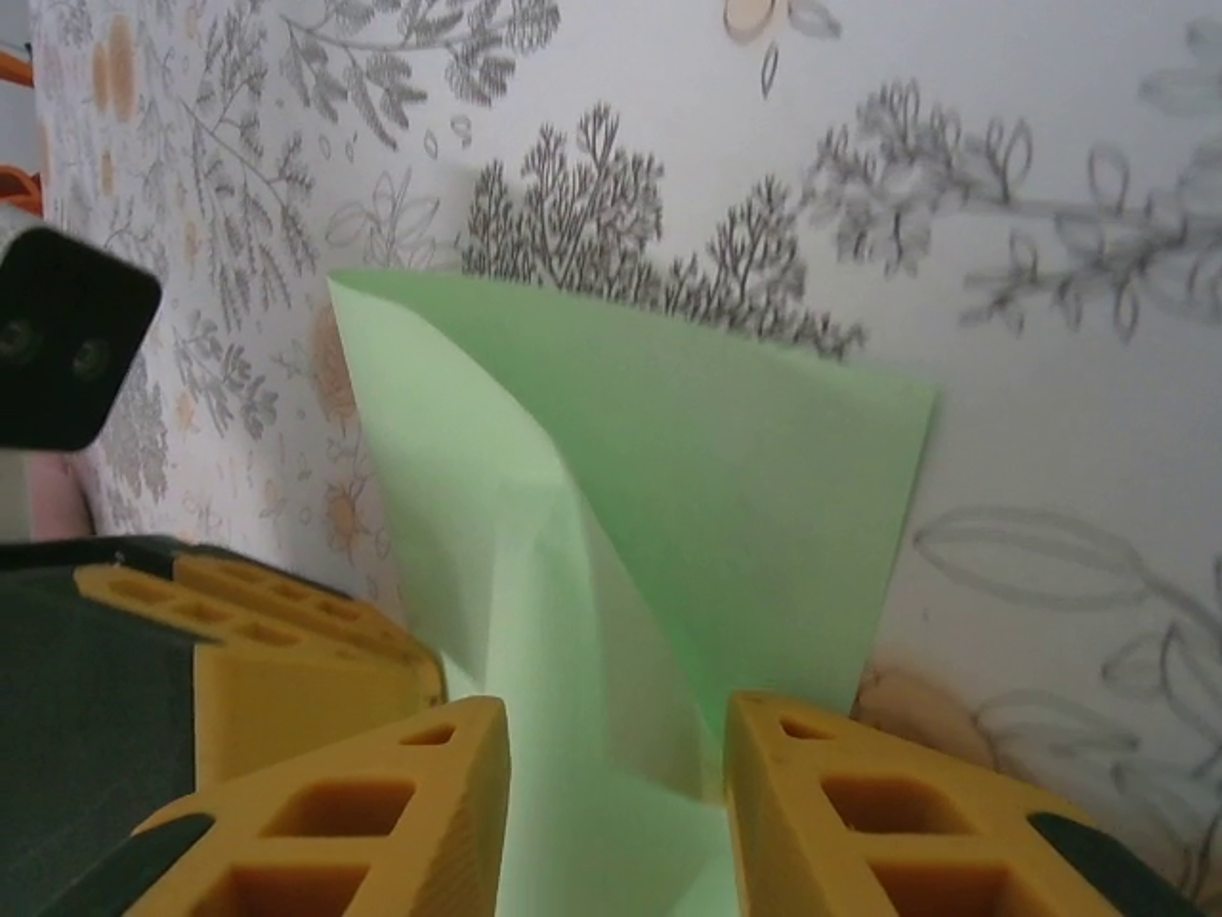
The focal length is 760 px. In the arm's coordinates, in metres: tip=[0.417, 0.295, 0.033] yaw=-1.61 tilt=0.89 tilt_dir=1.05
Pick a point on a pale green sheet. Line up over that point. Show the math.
Pale green sheet: pixel (646, 507)
Where the gripper would land: (674, 707)
Offset right in the picture ≈ -0.005 m
Offset up in the picture ≈ 0.026 m
Picture right, in the arm's axes = (cos(yaw), sin(yaw)) = (cos(-1.61), sin(-1.61)) = (-0.039, -0.999)
Picture up, in the arm's axes = (-sin(yaw), cos(yaw)) = (0.999, -0.039)
Move = offset right · picture right + offset up · picture up = -0.005 · (-0.039, -0.999) + 0.026 · (0.999, -0.039) = (0.026, 0.004) m
Goal = tip + move = (0.417, 0.295) + (0.026, 0.004) = (0.443, 0.299) m
Distance to move = √(0.026² + 0.004²) = 0.026 m
Lined up to begin with (within 0.02 m)? 0.026 ≥ 0.02, so no
